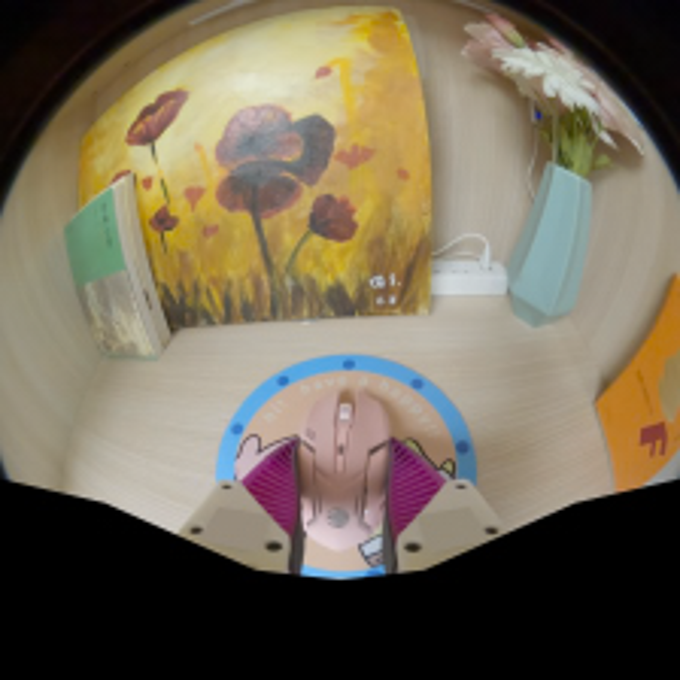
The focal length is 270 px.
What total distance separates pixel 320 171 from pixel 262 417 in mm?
230

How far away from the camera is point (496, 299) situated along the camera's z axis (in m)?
0.310

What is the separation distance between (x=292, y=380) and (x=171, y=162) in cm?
27.8

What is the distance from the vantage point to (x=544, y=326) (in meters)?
0.270

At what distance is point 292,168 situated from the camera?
20.5 centimetres

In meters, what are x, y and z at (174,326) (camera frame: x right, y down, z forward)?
(-0.229, -0.018, 0.315)

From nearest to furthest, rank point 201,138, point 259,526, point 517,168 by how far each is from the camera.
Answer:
point 259,526 → point 201,138 → point 517,168

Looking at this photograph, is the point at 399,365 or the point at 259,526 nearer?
the point at 259,526

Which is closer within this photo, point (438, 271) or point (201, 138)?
point (201, 138)

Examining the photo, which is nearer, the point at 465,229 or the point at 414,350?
the point at 414,350

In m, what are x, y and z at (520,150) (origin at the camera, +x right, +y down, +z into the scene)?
(0.240, -0.252, 0.214)

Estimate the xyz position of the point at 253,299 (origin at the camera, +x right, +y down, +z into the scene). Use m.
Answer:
(-0.098, -0.045, 0.286)

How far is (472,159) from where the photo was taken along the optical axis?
241mm

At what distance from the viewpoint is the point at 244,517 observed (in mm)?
75

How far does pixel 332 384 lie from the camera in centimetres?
24.6

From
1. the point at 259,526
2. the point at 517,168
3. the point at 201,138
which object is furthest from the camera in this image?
the point at 517,168

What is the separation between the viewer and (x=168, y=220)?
23.2 cm

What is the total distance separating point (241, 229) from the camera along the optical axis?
241 mm

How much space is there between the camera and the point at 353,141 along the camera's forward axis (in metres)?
0.187

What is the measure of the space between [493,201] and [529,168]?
0.087 meters

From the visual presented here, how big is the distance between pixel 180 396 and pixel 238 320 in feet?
0.375

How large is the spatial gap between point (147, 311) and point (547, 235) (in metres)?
0.466

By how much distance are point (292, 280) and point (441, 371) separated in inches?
6.99
